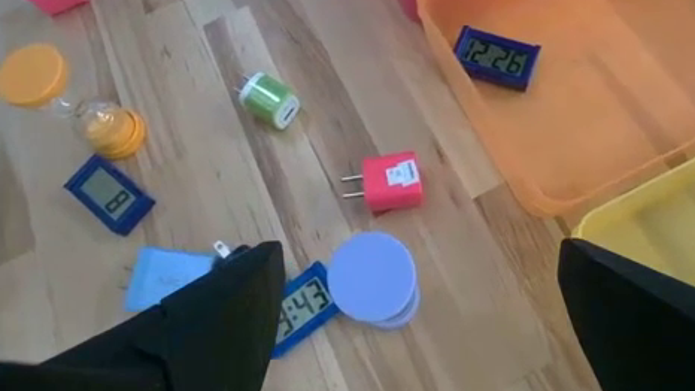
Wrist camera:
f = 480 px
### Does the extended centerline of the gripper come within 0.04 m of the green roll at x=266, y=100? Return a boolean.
False

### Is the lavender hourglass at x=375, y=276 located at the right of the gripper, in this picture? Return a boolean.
False

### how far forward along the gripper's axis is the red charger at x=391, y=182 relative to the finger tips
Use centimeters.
20.4

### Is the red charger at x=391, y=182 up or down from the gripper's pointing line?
down

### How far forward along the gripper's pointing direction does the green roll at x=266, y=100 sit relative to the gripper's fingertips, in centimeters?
26.0

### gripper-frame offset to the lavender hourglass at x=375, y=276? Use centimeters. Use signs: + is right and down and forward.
-1.5, 7.4, 10.8

